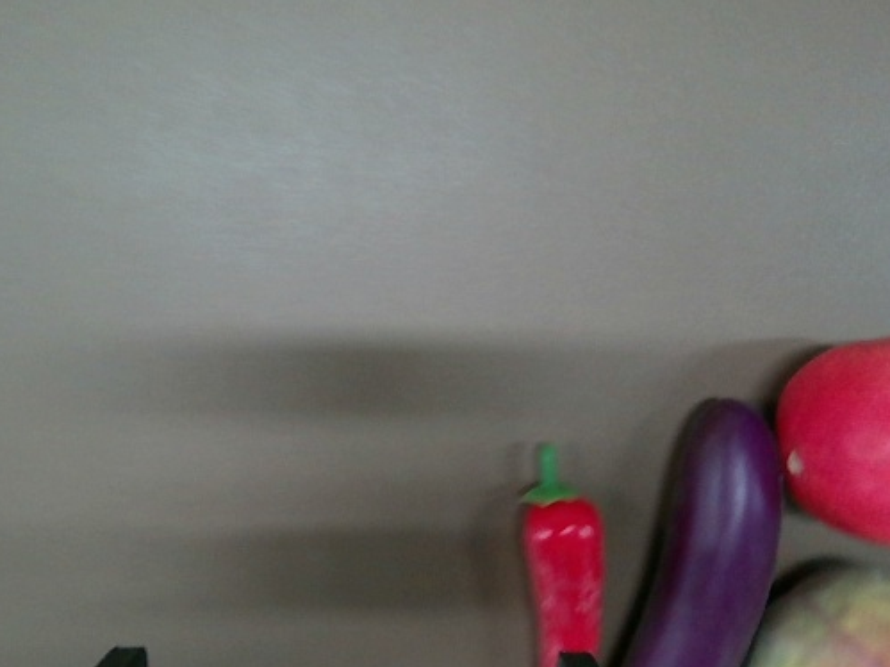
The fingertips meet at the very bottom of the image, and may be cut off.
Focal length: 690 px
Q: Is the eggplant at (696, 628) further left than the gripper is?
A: nope
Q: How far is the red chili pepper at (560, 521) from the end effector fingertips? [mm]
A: I'd put it at 126 millimeters.
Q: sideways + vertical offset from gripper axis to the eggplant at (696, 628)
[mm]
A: You'd move 127 millimeters right and 35 millimeters down.
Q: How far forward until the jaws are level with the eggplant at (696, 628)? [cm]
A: The eggplant at (696, 628): 10.2 centimeters.
